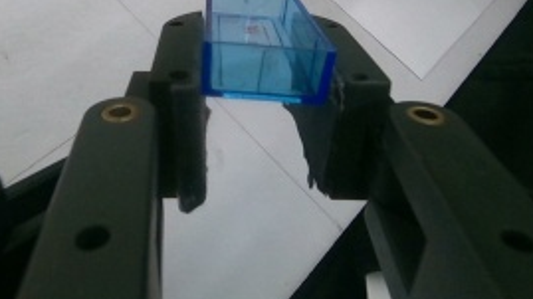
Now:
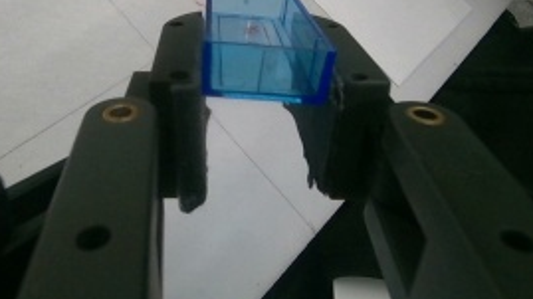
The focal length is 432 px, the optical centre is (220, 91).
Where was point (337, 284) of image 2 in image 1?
[370, 278]
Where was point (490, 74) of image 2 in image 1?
[518, 62]
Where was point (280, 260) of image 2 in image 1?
[307, 259]
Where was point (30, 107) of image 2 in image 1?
[56, 117]
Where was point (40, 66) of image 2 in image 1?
[64, 77]
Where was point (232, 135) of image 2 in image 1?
[254, 136]
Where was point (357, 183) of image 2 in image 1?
on the gripper
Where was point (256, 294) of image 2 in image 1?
[284, 293]
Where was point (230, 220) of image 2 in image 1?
[255, 220]
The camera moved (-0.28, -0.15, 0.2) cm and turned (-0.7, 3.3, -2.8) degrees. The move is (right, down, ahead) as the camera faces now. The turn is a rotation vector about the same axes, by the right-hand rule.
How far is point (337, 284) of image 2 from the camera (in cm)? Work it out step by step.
Same point in image 1: (370, 278)
Lens distortion: small
Corrected for the turn = (370, 278) rotated by (0.7, -3.3, 2.8) degrees = (333, 275)
Disparity in y = 275 − 284 = -9 px, too small to triangulate
Depth by eye ≈ 22.0 cm
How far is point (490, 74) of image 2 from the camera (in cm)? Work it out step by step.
Same point in image 1: (518, 62)
Lens distortion: small
Corrected for the turn = (518, 62) rotated by (0.7, -3.3, 2.8) degrees = (484, 71)
Disparity in x = 484 − 490 = -6 px, too small to triangulate
Depth by eye ≈ 28.2 cm
